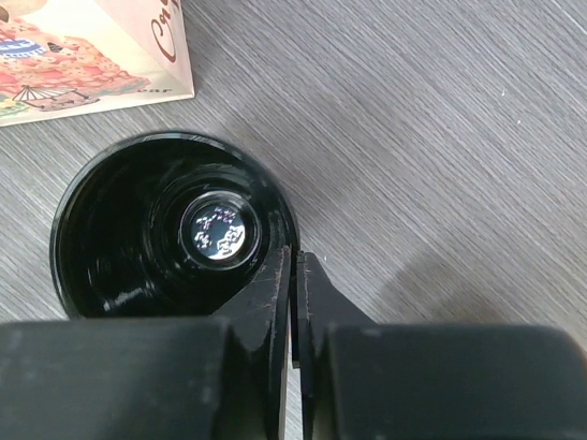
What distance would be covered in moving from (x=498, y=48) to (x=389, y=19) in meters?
0.074

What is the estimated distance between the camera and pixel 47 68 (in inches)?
7.72

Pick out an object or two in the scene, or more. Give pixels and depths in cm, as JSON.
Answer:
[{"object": "paper bag", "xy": [75, 29], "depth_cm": 16.4}]

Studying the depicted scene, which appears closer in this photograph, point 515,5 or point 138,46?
point 138,46

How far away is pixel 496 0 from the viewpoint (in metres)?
0.265

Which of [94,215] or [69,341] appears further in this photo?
[94,215]

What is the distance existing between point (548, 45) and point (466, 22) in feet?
0.185

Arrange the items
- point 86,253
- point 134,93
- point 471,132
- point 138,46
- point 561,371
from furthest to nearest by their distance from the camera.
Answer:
point 471,132 > point 134,93 > point 138,46 > point 86,253 > point 561,371

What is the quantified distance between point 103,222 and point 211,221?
0.064 metres

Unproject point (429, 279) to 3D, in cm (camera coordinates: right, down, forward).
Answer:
(9.0, 3.9, 27.7)

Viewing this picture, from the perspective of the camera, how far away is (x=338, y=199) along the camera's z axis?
0.904ft

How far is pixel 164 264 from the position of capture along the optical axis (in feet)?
0.673

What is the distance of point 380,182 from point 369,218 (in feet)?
0.079

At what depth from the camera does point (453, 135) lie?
271 millimetres

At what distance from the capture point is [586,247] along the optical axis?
0.898 ft

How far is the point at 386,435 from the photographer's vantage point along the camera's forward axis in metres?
0.032

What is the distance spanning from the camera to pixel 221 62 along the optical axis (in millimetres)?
271

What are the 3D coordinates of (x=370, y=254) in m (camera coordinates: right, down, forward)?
(0.051, 0.023, 0.277)
